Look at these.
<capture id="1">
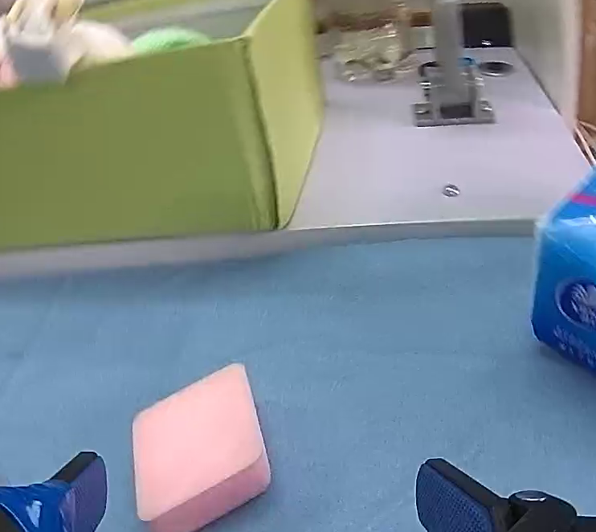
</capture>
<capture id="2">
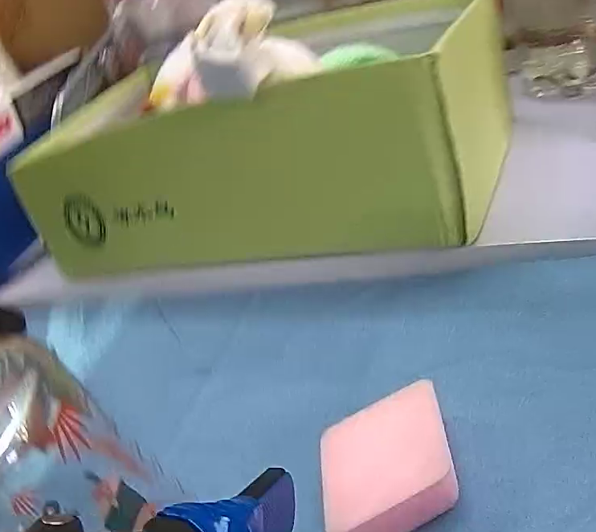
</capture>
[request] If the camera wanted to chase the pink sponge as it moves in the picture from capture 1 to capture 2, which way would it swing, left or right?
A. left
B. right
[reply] B.
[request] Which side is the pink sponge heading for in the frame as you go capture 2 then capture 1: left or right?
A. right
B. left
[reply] B.
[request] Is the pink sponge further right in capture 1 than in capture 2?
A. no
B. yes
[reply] A.
